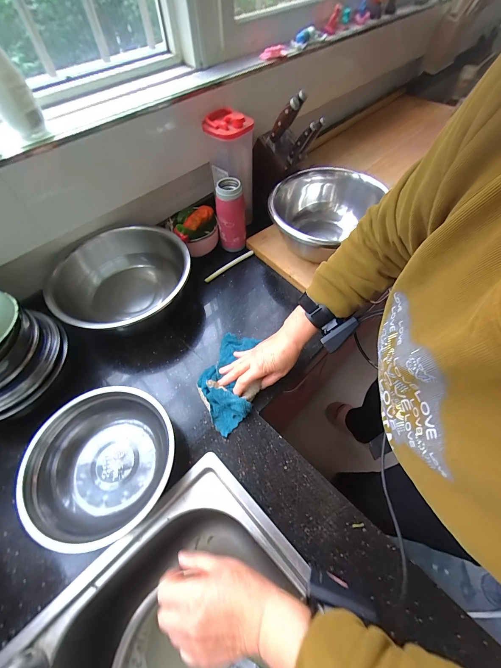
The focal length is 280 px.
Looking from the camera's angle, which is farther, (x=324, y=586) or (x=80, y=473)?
(x=80, y=473)

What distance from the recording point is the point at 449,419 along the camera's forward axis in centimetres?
23.4

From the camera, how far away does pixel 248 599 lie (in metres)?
0.277

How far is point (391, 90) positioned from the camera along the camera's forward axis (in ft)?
3.671

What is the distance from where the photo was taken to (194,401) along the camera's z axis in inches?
21.14

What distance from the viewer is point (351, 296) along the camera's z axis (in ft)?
1.405

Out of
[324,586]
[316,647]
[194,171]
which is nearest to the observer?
[316,647]

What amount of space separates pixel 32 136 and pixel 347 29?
0.870 m

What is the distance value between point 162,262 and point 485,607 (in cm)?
110.0

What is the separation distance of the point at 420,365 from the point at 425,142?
110.4 cm

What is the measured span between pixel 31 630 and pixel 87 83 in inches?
35.42

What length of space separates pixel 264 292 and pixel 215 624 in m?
0.562

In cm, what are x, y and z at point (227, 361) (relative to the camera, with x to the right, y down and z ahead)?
(-4.6, 5.5, 56.5)

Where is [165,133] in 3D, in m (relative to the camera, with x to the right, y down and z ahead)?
(-0.190, -0.450, 0.627)

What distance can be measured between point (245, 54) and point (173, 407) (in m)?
0.885

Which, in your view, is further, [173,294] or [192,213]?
[192,213]

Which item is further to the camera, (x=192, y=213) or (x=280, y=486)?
(x=192, y=213)

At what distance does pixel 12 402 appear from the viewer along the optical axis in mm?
455

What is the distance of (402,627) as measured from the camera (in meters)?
0.362

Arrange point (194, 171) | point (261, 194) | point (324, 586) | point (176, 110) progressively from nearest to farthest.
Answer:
point (324, 586) < point (176, 110) < point (194, 171) < point (261, 194)

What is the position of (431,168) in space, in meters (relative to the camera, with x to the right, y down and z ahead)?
(0.162, -0.148, 0.251)

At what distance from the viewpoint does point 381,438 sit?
1.589ft

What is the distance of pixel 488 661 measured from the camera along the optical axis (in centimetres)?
34.2
